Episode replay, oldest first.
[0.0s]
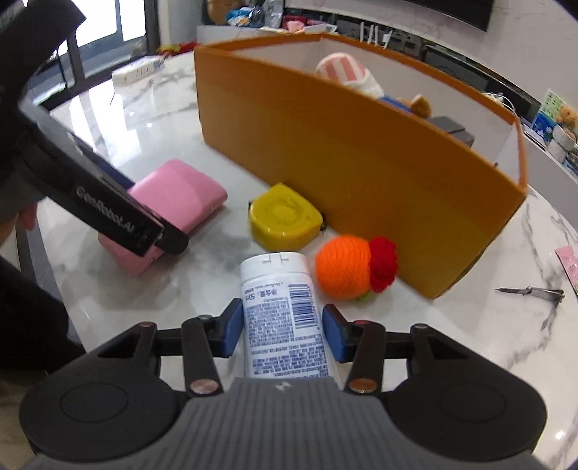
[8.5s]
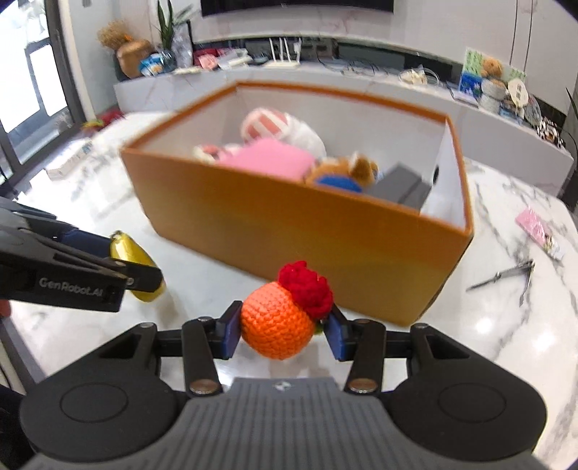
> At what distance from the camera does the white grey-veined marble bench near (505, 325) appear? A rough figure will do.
~20 cm
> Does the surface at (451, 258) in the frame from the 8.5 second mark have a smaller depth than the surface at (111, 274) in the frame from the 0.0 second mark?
yes
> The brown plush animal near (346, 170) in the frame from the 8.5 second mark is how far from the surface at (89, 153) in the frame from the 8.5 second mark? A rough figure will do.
~61 cm
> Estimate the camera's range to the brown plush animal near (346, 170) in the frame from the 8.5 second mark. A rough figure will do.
~23 cm
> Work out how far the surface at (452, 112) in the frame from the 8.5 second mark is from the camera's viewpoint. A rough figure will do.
~104 cm
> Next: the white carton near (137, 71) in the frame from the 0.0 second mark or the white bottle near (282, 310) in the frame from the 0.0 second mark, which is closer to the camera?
the white bottle
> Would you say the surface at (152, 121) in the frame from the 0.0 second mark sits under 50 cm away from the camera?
yes
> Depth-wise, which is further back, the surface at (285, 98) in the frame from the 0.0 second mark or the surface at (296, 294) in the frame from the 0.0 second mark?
the surface at (285, 98) in the frame from the 0.0 second mark
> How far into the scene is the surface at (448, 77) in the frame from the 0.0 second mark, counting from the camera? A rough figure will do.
~23 cm
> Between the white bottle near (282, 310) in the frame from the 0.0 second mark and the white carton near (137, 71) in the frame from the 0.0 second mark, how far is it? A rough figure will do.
~63 cm
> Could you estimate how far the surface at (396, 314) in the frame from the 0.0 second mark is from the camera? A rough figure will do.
~18 cm
